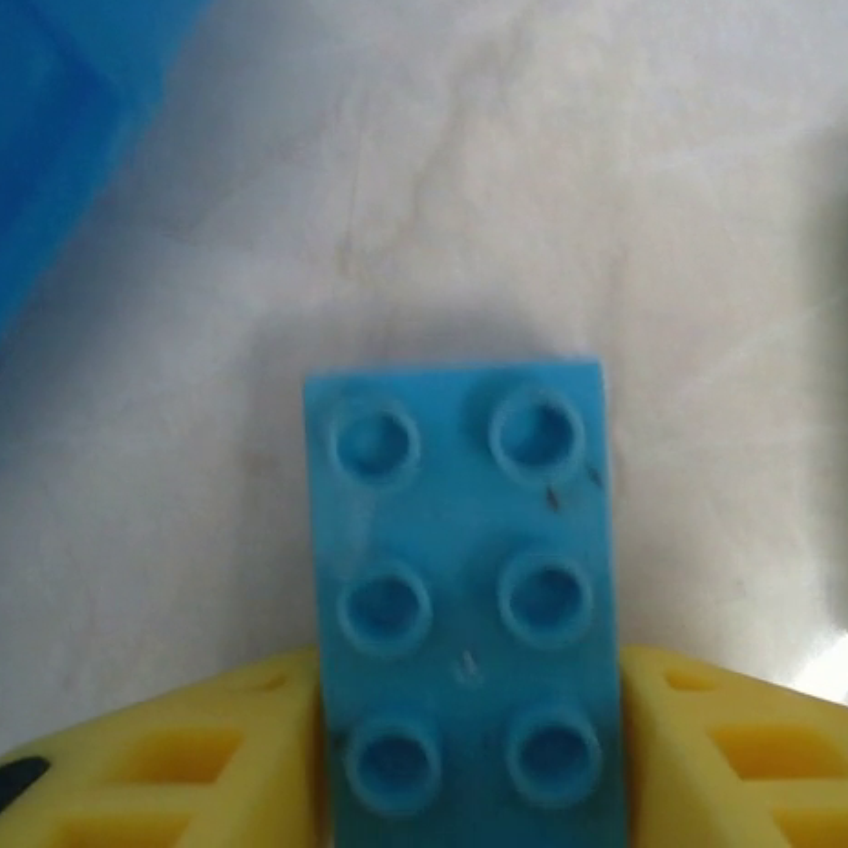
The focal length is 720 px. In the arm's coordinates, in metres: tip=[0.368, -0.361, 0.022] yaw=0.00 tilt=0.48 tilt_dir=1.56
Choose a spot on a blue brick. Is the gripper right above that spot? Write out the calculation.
Blue brick: at (463, 593)
Going straight down, the gripper lands at: (476, 683)
Error right in the image ~ -0.001 m
Error up in the image ~ 0.016 m
Image right, in the arm's axes = (cos(yaw), sin(yaw)) = (cos(0.00), sin(0.00)) = (1.000, 0.000)
Image up, in the arm's axes = (-sin(yaw), cos(yaw)) = (0.000, 1.000)
Move = error right * image right + error up * image up = -0.001 * (1.000, 0.000) + 0.016 * (0.000, 1.000) = (-0.001, 0.016) m
Target = tip + move = (0.368, -0.361) + (-0.001, 0.016) = (0.367, -0.345) m
Distance to move = sqrt((-0.001)**2 + 0.016**2) = 0.016 m
Lined up (within 0.02 m)? 0.016 < 0.02, so yes
